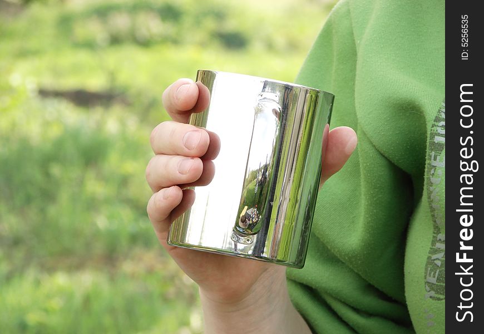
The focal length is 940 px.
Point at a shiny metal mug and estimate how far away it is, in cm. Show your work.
Location: (257, 168)
Opposite edges: (242, 255), (274, 80)
Size in the image = √((274 - 242)² + (255 - 80)²) = 178 px
True size ≈ 10.1 cm
Distance from the camera = focal length × true size / size in the image = 940 × 10.1 / 178 = 53.3 cm
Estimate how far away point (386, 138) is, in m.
0.652
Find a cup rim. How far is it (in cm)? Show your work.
Location: (269, 80)
Opposite edges: (198, 70), (334, 94)
Size in the image = √((334 - 198)² + (94 - 70)²) = 138 px
True size ≈ 7.8 cm
Distance from the camera = focal length × true size / size in the image = 940 × 7.8 / 138 = 53.1 cm
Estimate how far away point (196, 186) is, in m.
0.543
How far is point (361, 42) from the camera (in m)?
0.687
